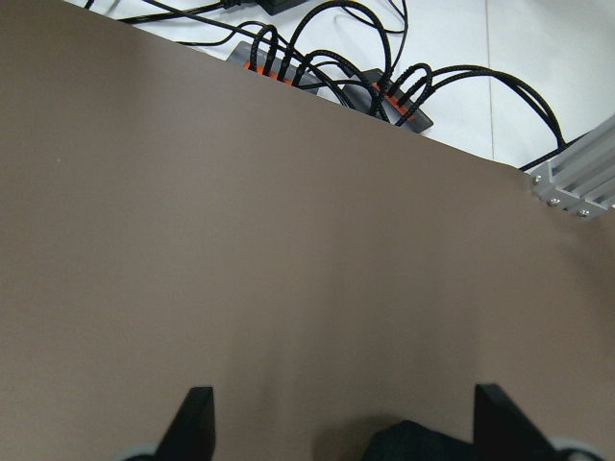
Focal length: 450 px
- is point <82, 112> further away than 24 cm from cam
= yes
- Which sits further from the lens, point <98, 39> or point <25, 198>?
= point <98, 39>
- Depth reading at point <54, 447>? Give it in centimeters. Number only.
= 21.9
- In this picture, how far from the camera is point <368, 358>? Give it in centimeters. Number only.
= 29.7
- What depth does the camera see point <456, 36> at? Give it in centimeters. Number only.
= 64.2
- How far does point <345, 425> lie from the point of view of this shot? Give it in centimeters. Number only.
= 27.0
